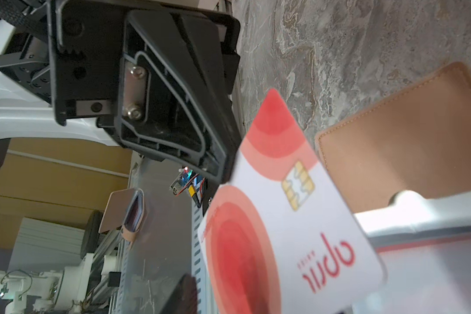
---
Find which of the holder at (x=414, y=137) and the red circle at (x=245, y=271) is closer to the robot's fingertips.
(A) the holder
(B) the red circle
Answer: B
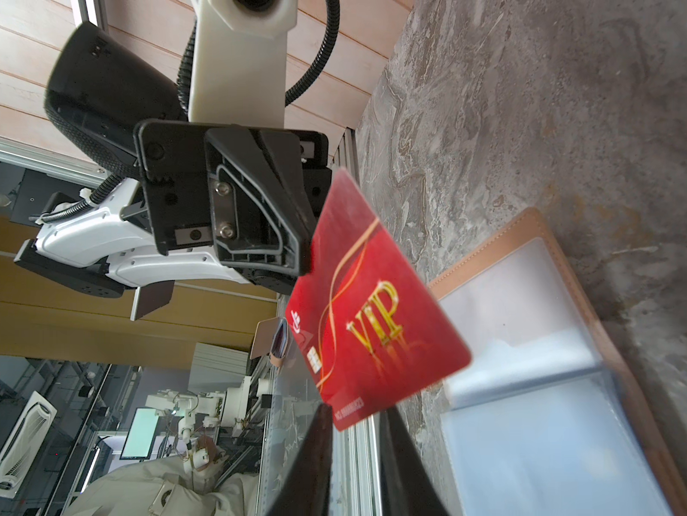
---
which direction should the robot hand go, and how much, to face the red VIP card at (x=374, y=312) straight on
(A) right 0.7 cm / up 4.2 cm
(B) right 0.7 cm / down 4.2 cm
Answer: A
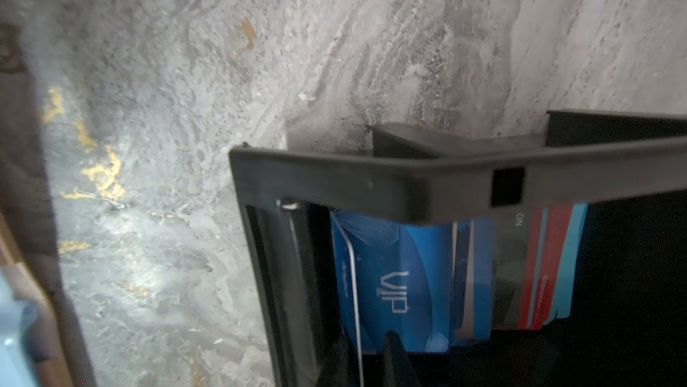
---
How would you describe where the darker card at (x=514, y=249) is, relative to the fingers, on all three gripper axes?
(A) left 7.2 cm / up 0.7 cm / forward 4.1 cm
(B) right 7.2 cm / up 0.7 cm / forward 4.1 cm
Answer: B
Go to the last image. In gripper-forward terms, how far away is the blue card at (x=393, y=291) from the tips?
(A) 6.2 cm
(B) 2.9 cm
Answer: B
